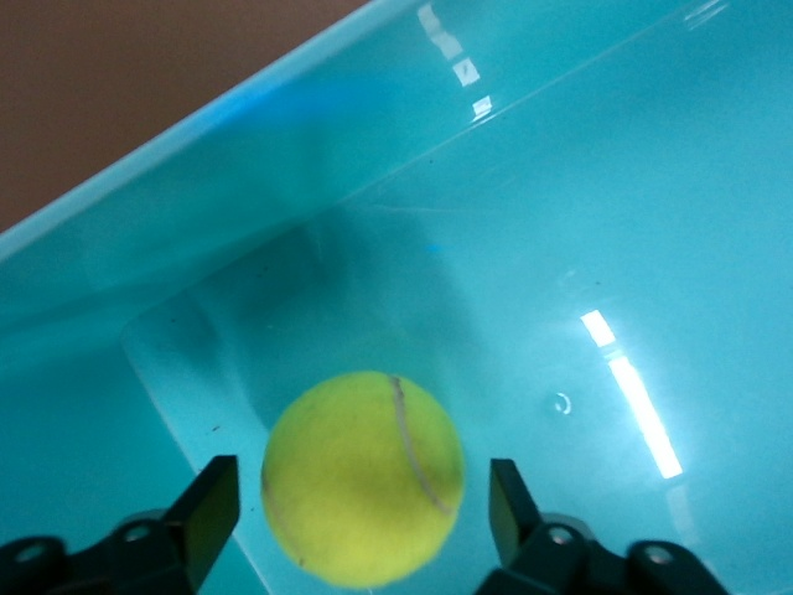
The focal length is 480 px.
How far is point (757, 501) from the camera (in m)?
0.190
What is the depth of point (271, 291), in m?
0.196
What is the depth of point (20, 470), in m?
0.146
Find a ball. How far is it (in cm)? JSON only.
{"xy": [362, 476], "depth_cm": 13.6}
